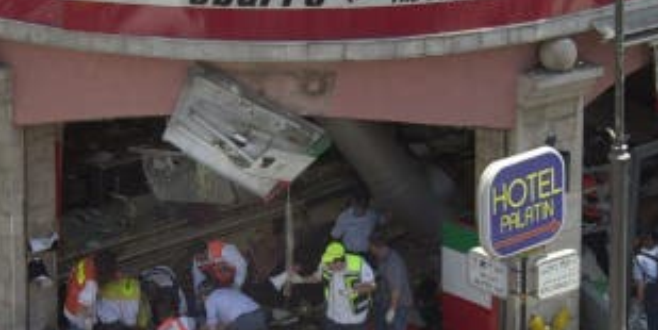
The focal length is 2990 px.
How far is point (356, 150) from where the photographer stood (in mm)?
31918

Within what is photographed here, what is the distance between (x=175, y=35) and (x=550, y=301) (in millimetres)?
4863

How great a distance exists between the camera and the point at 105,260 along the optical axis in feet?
102

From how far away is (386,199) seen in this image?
107 ft

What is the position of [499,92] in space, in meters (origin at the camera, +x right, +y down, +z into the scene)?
(1.73, -0.74, 30.39)

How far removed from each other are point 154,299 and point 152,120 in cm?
318

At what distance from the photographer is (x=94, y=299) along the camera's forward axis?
30863 mm

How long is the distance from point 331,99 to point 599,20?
287cm

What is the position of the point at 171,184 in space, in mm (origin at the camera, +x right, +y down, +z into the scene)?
(-1715, 209, 32532)

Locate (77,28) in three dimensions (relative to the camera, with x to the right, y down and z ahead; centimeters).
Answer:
(-251, -136, 2992)

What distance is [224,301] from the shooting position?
99.7 ft

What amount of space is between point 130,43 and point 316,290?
4114 millimetres

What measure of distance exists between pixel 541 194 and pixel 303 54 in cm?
278

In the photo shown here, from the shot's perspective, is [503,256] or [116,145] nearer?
[503,256]

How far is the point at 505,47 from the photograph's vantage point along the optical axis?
30.3 meters

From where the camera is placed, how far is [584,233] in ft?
108

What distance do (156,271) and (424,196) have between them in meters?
3.06

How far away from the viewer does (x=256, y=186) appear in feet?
100

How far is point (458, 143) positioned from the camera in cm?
3405
